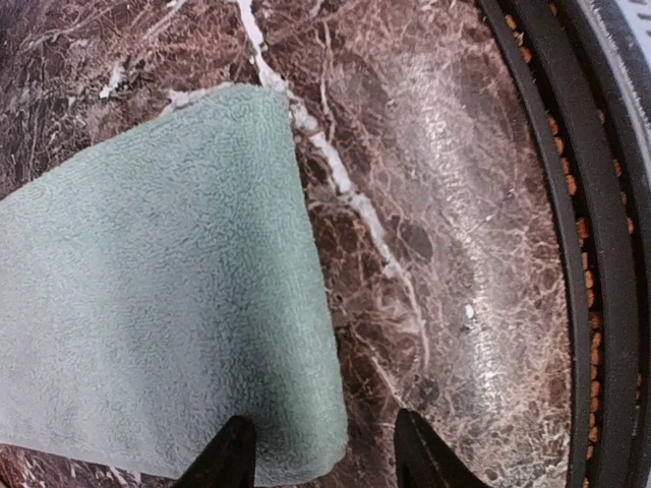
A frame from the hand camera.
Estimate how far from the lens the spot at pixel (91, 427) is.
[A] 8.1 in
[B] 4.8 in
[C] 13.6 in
[B] 4.8 in

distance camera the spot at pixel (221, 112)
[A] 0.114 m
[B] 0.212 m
[A] 0.114 m

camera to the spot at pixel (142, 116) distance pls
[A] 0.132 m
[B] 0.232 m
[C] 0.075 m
[A] 0.132 m

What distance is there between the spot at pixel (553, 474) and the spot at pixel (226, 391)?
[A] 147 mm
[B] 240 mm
[A] 147 mm

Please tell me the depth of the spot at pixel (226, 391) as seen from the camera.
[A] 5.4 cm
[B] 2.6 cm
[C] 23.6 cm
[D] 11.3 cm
[D] 11.3 cm

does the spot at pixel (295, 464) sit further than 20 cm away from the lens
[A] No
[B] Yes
[A] No

